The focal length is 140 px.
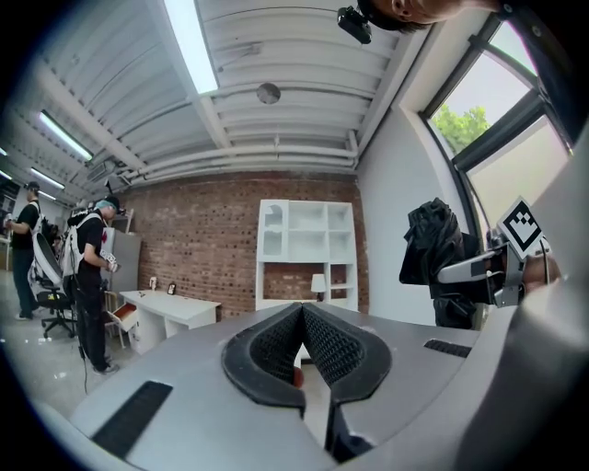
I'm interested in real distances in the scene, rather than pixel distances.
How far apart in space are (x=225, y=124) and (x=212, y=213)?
1.188 m

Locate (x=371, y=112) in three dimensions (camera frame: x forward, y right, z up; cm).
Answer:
(113.4, 79.2, 134.3)

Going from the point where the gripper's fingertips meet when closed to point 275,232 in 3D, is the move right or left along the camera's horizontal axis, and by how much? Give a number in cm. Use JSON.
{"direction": "left", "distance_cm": 24.0}

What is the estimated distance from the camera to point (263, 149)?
4.714 ft

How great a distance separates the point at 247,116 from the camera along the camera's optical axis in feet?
4.391

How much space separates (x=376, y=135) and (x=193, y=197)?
2.589 m

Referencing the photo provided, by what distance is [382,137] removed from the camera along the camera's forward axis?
1.247 meters

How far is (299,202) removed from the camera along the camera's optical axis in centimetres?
146.1

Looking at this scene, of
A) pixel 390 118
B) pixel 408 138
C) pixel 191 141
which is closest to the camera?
pixel 408 138

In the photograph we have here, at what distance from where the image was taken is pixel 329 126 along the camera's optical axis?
153.2 cm

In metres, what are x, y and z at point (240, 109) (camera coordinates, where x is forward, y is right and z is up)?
(1.251, -0.694, 1.482)

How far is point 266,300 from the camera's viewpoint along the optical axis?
1443 mm

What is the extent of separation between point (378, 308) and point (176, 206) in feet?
9.992

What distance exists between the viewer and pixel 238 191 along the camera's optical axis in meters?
1.771

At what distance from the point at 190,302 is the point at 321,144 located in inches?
103.72

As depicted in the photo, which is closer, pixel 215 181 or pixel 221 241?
pixel 221 241

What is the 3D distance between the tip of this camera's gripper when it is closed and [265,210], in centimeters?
137.4

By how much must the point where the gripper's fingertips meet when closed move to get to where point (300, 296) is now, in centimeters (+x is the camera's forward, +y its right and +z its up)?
(142.4, 0.7, -66.9)

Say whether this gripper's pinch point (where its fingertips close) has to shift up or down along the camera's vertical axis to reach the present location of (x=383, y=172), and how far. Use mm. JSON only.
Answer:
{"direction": "up", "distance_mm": 737}

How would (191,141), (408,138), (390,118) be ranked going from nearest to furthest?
1. (408,138)
2. (390,118)
3. (191,141)

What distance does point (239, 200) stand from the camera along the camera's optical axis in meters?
1.747

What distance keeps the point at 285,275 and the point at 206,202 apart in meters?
1.470

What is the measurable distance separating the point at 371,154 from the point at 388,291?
163.1 cm

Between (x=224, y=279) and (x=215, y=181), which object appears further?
(x=215, y=181)

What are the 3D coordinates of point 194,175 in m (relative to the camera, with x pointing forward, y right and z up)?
(1.797, -1.647, 0.938)

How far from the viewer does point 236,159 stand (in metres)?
1.563
